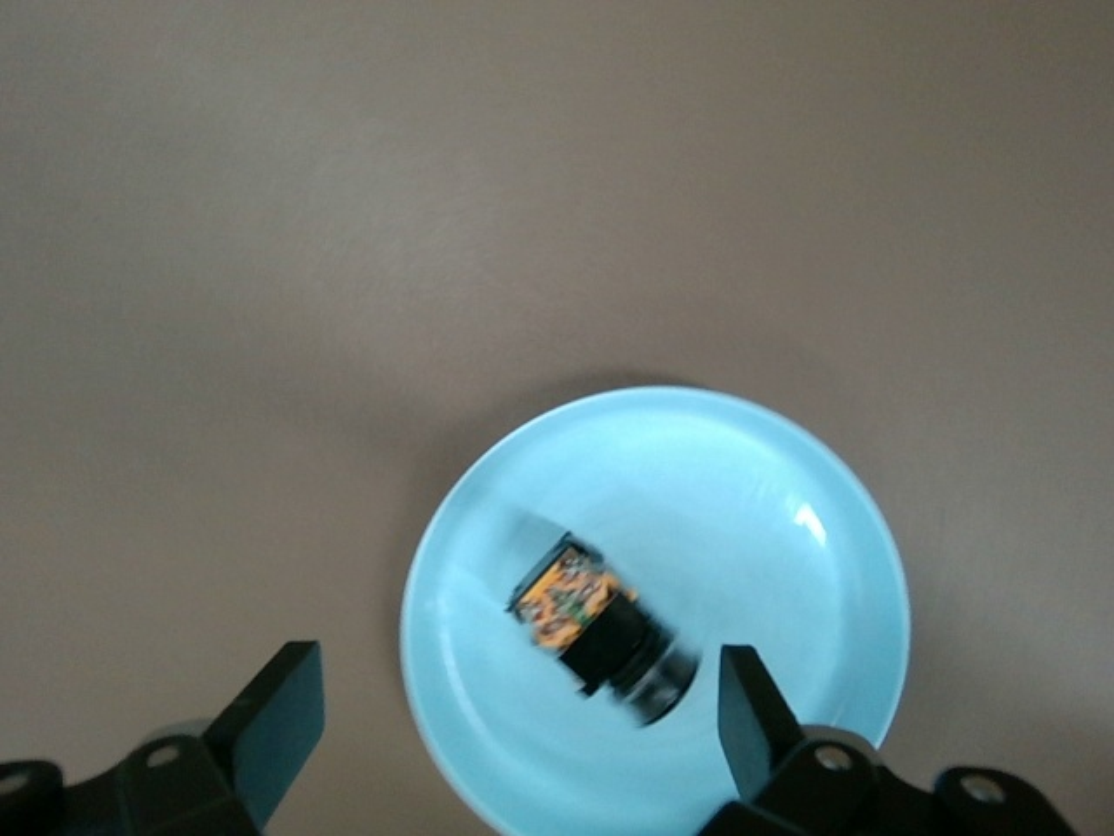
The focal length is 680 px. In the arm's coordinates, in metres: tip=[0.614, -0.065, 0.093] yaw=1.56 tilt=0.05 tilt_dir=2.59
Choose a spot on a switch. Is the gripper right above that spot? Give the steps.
Switch: pixel (592, 620)
Where the gripper would land: (529, 591)
Gap right in the picture ~ 0.022 m
Gap up in the picture ~ -0.010 m
Picture right, in the arm's axes = (cos(yaw), sin(yaw)) = (cos(1.56), sin(1.56)) = (0.011, 1.000)
Picture up, in the arm's axes = (-sin(yaw), cos(yaw)) = (-1.000, 0.011)
Move = gap right * picture right + gap up * picture up = 0.022 * (0.011, 1.000) + (-0.010) * (-1.000, 0.011) = (0.010, 0.022) m
New position = tip + move = (0.614, -0.065) + (0.010, 0.022) = (0.624, -0.043) m
Length of the move = sqrt(0.010**2 + 0.022**2) = 0.024 m
Lined up (within 0.02 m)? 0.024 >= 0.02, so no
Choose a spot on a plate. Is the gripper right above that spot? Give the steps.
Plate: pixel (730, 504)
Where the gripper would land: (529, 591)
Gap right in the picture ~ 0.077 m
Gap up in the picture ~ 0.026 m
Picture right, in the arm's axes = (cos(yaw), sin(yaw)) = (cos(1.56), sin(1.56)) = (0.011, 1.000)
Picture up, in the arm's axes = (-sin(yaw), cos(yaw)) = (-1.000, 0.011)
Move = gap right * picture right + gap up * picture up = 0.077 * (0.011, 1.000) + 0.026 * (-1.000, 0.011) = (-0.025, 0.077) m
New position = tip + move = (0.614, -0.065) + (-0.025, 0.077) = (0.589, 0.012) m
Length of the move = sqrt((-0.025)**2 + 0.077**2) = 0.081 m
Lined up (within 0.02 m)? 0.081 >= 0.02, so no
